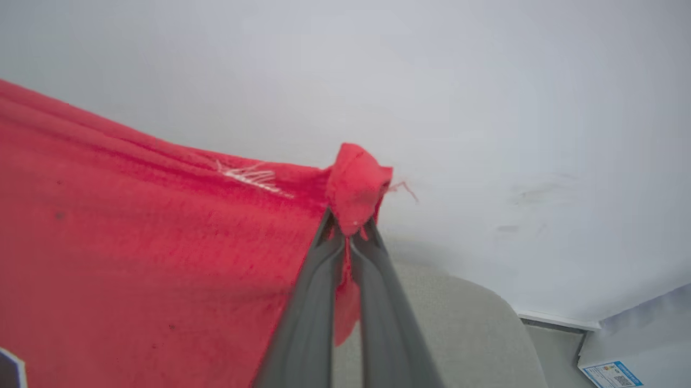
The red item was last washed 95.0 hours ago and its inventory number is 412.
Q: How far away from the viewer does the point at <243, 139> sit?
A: 423 mm
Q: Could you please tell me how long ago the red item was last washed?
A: The red item was last washed 95.0 hours ago.
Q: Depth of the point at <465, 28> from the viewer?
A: 293 mm
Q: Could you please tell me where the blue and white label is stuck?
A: The blue and white label is on a pale surface at the lower right.
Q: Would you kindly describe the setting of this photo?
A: It seems to be indoors, with a plain pale wall in the background and a rounded grey surface in front of it.
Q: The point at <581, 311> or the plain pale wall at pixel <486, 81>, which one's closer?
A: the plain pale wall at pixel <486, 81>
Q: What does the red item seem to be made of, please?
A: It seems to be made of woven fabric, with some loose, frayed threads.
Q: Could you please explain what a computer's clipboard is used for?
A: A clipboard temporarily holds copied or cut data so that it can be pasted elsewhere.
